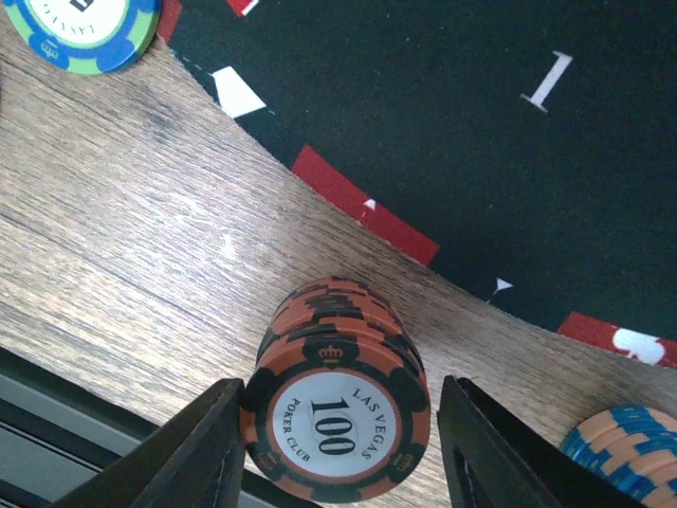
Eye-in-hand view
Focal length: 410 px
Query: Camera-to-pixel (123,187) range? A rough figure will do.
Result: 4in
Query: Tell me the distance from the camera to pixel (20,58). A rough figure will do.
Result: 4in
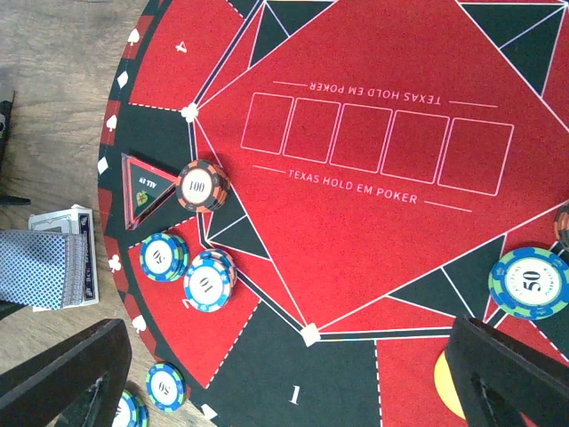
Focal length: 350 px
Query: Camera-to-pixel (122,377) range?
Options: 6in | 4in | 13in | 9in
Result: 4in
Query: Tell me the distance from the camera to pixel (148,301).
Options: 12in | 6in | 23in
Result: 12in
